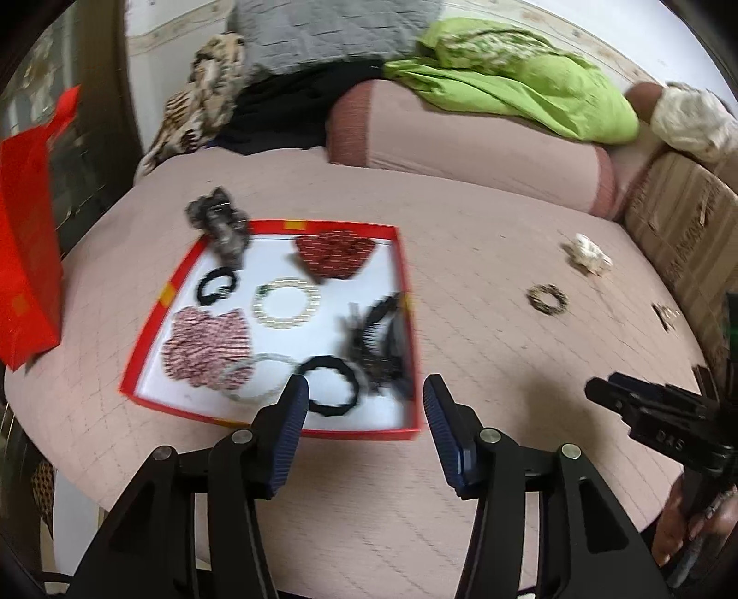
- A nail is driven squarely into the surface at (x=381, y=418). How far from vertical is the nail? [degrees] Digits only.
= 2
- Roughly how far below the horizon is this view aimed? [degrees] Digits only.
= 47
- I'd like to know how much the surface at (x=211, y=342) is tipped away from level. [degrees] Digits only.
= 18
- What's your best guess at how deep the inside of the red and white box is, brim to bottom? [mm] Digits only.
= 20
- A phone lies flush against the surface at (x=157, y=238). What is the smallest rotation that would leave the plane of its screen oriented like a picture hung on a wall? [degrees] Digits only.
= 90
